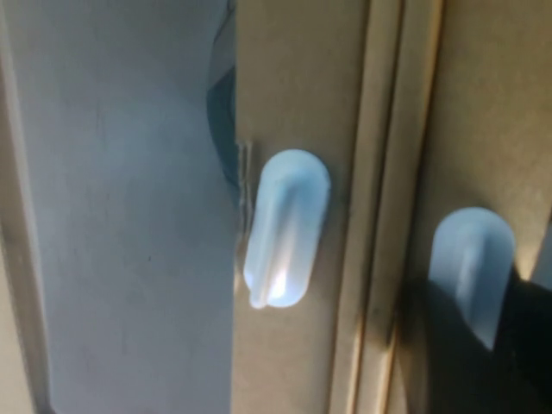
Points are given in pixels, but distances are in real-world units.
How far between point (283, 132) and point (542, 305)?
0.189 feet

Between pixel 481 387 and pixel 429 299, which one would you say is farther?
pixel 429 299

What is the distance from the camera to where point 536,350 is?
9.5 cm

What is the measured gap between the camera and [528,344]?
0.098m

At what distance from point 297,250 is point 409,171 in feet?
0.089

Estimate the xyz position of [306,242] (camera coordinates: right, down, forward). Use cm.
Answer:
(0.8, 0.6, 10.7)

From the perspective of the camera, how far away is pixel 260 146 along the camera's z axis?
10.5cm

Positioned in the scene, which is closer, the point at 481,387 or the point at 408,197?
the point at 481,387

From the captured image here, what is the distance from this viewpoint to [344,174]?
0.339 ft

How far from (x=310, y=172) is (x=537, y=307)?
48 mm

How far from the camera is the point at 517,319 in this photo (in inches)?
3.99

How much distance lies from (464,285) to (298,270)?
0.105 ft

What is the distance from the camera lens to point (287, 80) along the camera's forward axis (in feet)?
0.328

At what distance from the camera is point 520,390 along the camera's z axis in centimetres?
6.3

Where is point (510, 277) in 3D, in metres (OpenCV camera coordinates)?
(0.047, 0.013, 0.103)

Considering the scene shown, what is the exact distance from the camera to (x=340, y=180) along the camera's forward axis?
0.104 meters

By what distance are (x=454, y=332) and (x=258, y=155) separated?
4.9 cm

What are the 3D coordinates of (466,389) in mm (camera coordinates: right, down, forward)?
(24, 21, 63)

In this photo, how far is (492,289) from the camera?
9.9 centimetres
